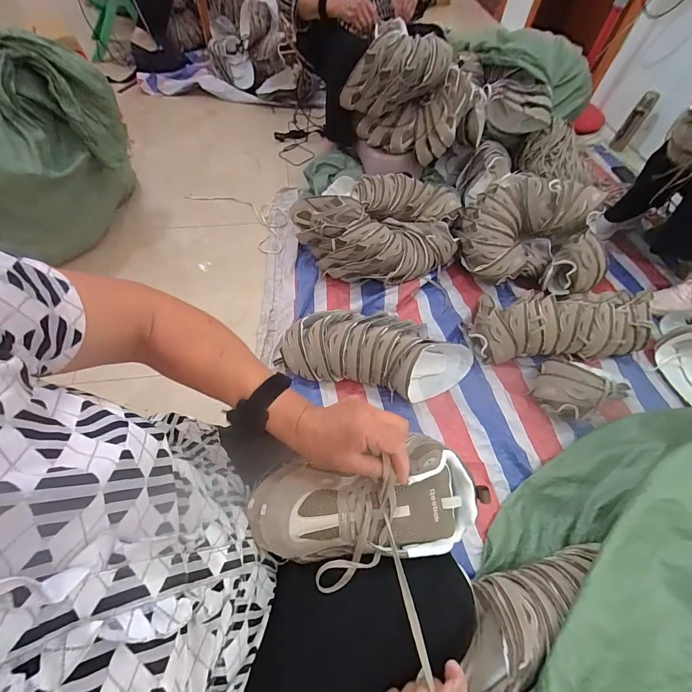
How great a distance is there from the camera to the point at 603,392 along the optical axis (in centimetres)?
79.8

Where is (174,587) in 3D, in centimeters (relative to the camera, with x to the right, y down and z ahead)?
(-11.1, 15.5, 21.7)

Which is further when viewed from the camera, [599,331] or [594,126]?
[594,126]

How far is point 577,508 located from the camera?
74.1 centimetres

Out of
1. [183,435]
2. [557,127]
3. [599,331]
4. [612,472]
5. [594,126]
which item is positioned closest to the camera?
[183,435]

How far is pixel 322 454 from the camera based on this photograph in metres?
0.34

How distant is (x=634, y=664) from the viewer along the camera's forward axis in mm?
515

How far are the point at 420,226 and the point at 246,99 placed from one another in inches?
53.35

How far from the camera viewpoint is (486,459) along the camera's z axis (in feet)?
2.69

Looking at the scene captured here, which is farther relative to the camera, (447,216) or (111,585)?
(447,216)

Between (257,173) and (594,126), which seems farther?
(594,126)

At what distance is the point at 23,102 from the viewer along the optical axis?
33.05 inches

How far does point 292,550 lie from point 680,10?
239.6cm

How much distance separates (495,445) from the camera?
0.84 metres

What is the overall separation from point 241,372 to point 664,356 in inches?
48.46

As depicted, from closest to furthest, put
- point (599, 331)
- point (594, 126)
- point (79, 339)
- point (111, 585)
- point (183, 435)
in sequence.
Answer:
point (111, 585), point (79, 339), point (183, 435), point (599, 331), point (594, 126)

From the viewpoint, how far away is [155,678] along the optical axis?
0.19 m

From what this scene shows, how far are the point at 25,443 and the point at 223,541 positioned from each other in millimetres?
166

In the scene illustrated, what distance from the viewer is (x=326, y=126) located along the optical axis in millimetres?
1632

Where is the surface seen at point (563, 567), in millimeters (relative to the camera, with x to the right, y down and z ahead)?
(397, 404, 616)

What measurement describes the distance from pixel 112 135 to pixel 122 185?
10.79 inches

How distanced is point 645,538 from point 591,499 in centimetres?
17.0

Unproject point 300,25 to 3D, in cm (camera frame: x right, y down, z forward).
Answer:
(-16.6, -116.6, 122.9)
